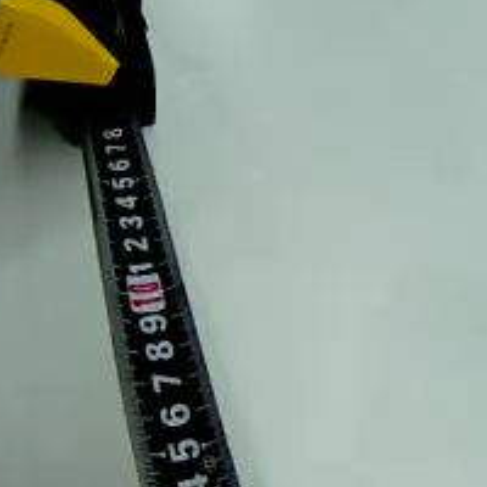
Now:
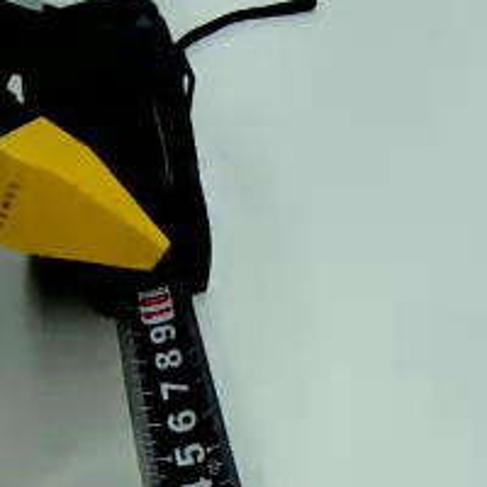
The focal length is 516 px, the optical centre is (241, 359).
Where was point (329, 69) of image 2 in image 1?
out of view
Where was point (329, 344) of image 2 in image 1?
[260, 151]
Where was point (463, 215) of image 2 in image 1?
[380, 70]
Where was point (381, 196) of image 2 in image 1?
[309, 59]
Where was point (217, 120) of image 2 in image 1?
[177, 18]
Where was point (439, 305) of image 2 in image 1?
[354, 126]
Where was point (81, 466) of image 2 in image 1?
[56, 248]
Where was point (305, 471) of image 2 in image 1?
[237, 234]
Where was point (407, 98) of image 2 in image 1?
out of view
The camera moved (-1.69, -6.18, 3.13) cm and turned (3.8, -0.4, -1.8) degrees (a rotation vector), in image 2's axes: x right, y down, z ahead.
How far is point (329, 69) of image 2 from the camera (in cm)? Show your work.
Match in image 1: out of view, so can't triangulate
Depth ~ 23.1 cm
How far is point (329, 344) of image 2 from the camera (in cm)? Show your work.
Match in image 1: (260, 151)
Lens distortion: too large to triangulate
Depth ~ 15.9 cm
